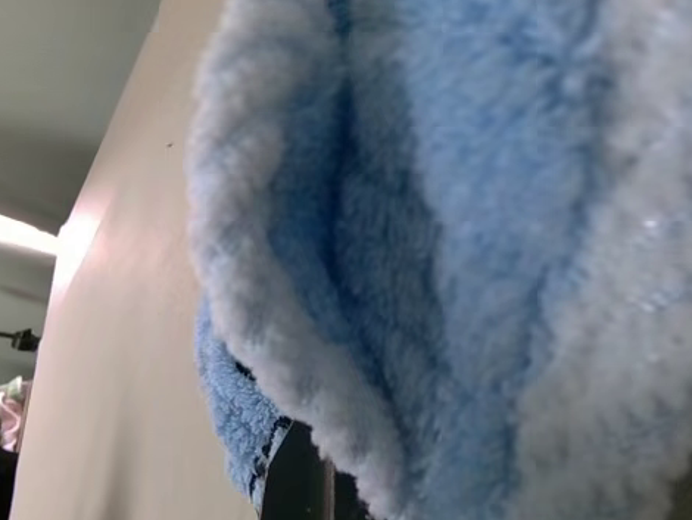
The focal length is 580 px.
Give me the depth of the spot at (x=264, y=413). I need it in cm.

8.1 centimetres

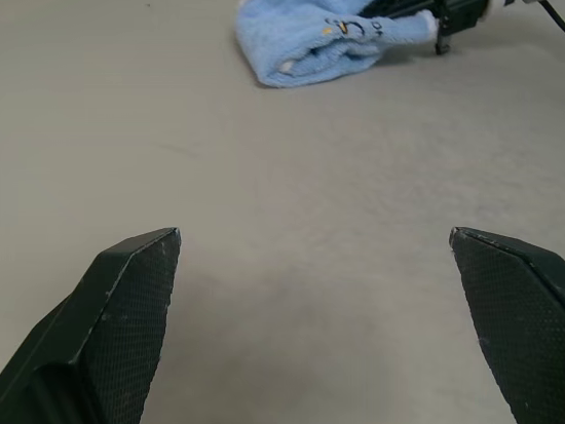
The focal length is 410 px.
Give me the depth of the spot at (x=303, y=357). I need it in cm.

16.9 centimetres

